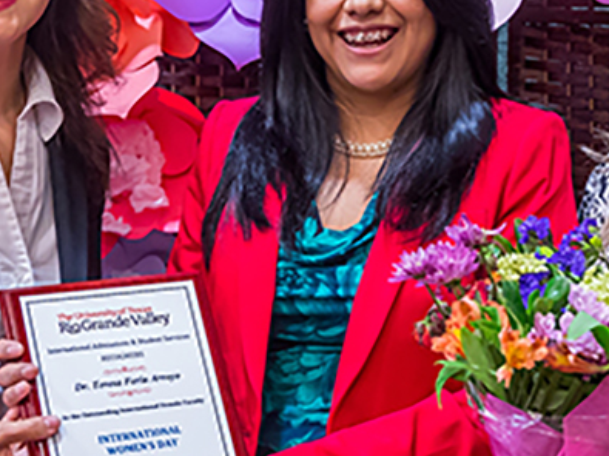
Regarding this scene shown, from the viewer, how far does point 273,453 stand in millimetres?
1693

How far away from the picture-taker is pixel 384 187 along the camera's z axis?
1.72 metres

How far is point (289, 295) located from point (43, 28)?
22.8 inches

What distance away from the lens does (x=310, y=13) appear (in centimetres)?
181

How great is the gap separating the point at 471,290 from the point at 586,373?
6.7 inches

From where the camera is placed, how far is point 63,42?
1869 mm

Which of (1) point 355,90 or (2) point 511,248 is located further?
(1) point 355,90

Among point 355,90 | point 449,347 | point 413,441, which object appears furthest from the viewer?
point 355,90

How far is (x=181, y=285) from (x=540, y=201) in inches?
21.2

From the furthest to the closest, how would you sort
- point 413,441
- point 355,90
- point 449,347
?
point 355,90 → point 413,441 → point 449,347

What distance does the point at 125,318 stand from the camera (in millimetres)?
1598

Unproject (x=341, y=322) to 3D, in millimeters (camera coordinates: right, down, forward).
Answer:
(55, 140, 1708)

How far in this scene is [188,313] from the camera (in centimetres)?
164

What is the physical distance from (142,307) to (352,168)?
0.42m

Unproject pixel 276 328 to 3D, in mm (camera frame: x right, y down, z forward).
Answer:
(-41, 151, 1731)

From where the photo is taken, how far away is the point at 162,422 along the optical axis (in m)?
1.57

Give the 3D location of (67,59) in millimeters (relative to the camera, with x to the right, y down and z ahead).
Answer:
(-375, -267, 1871)

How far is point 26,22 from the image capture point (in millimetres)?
1696

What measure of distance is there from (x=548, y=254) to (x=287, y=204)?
23.4 inches

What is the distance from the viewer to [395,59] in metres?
1.78

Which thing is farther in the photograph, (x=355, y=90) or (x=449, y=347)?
(x=355, y=90)

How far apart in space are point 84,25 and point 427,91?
551 millimetres

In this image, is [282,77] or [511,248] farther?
[282,77]
